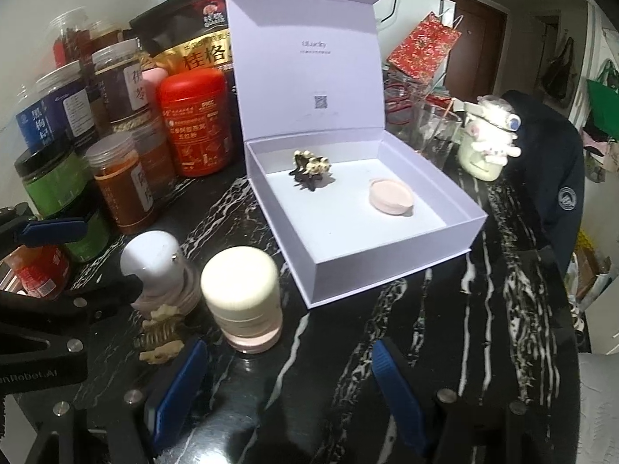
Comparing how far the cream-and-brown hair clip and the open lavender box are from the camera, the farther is the open lavender box.
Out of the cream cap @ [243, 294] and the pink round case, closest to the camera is the cream cap.
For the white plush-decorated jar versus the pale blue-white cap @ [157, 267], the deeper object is the white plush-decorated jar.
